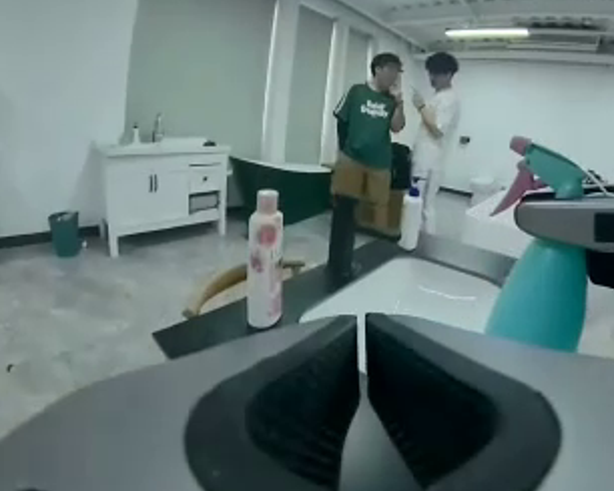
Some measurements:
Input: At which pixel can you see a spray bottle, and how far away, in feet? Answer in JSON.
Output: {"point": [546, 265], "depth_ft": 0.6}
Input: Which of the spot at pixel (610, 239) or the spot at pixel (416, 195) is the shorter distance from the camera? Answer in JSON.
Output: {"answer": "spot at pixel (610, 239)"}
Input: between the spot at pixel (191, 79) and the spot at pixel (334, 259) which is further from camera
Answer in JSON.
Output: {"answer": "spot at pixel (191, 79)"}
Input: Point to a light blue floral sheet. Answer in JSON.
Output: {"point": null}
